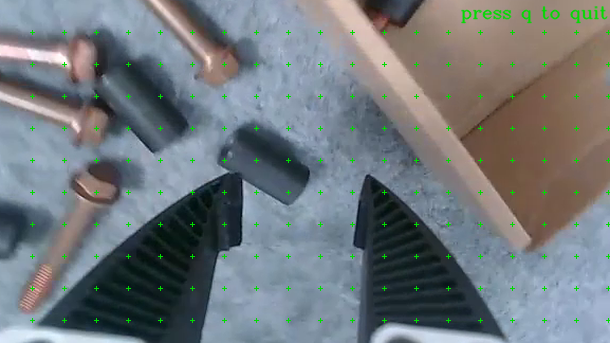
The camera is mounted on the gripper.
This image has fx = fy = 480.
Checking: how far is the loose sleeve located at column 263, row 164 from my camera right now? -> Roughly 187mm.
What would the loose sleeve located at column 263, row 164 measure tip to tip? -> Probably 36mm.
